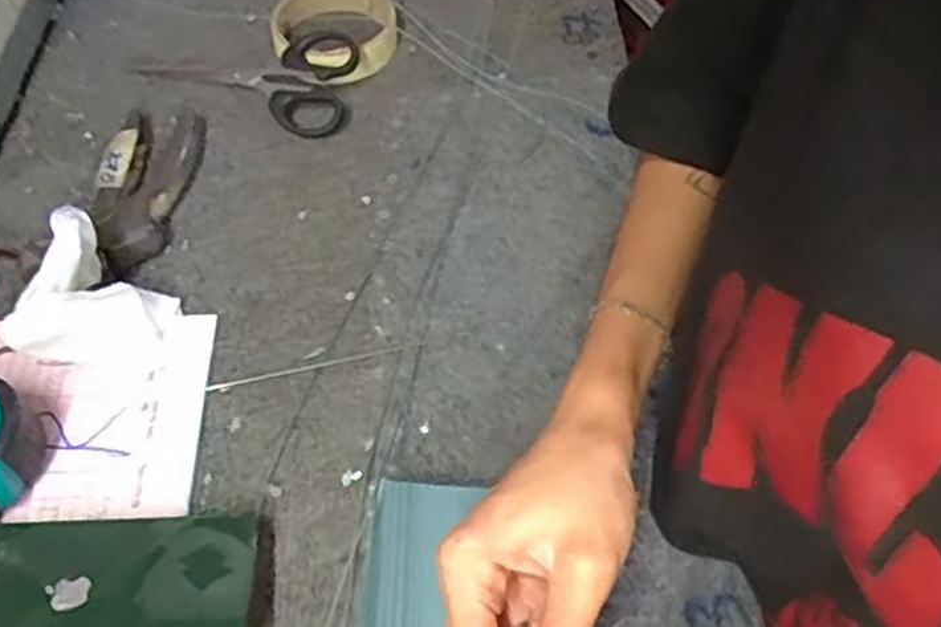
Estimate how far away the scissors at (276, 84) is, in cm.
56.4
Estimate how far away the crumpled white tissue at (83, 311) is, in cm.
42.6
